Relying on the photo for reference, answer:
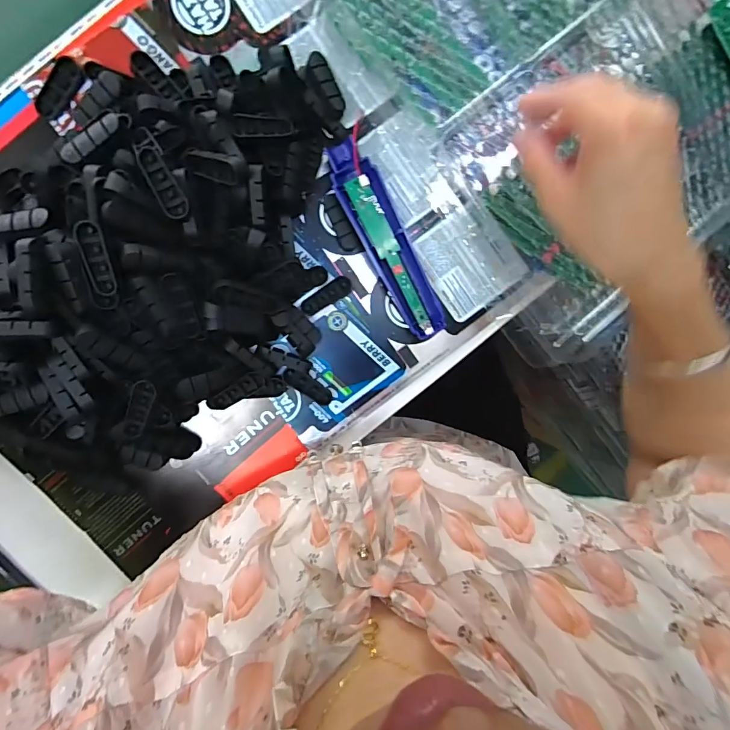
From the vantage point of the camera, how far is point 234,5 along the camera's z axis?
34.1 cm

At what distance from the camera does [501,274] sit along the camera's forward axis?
37.8cm

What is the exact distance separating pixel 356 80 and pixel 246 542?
357mm

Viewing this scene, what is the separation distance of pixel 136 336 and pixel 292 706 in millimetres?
262

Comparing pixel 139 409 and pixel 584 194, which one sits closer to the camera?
pixel 584 194

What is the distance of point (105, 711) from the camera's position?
200mm

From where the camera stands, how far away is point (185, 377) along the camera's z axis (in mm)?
334

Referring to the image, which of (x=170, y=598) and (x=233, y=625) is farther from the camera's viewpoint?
(x=170, y=598)

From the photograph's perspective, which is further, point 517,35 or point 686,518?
point 517,35

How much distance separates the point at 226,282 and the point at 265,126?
0.122m

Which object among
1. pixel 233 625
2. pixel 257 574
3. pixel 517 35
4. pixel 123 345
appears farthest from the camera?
pixel 517 35

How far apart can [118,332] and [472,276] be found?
291mm

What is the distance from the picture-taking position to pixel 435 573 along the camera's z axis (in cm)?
22.9

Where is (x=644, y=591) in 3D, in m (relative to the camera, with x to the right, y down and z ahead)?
(0.135, 0.109, 0.205)

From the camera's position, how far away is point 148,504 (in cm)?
37.3

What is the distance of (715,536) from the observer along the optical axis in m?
0.226

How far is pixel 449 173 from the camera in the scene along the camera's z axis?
0.365 m

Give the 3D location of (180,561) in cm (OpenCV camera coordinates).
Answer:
(-11.8, 12.7, 27.4)

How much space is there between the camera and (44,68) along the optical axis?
325 millimetres

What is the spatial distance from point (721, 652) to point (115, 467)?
404 millimetres

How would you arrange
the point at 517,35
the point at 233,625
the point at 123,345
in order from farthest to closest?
the point at 517,35, the point at 123,345, the point at 233,625

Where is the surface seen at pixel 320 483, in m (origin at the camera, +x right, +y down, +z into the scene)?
(-0.032, 0.084, 0.304)

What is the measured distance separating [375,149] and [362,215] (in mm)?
58
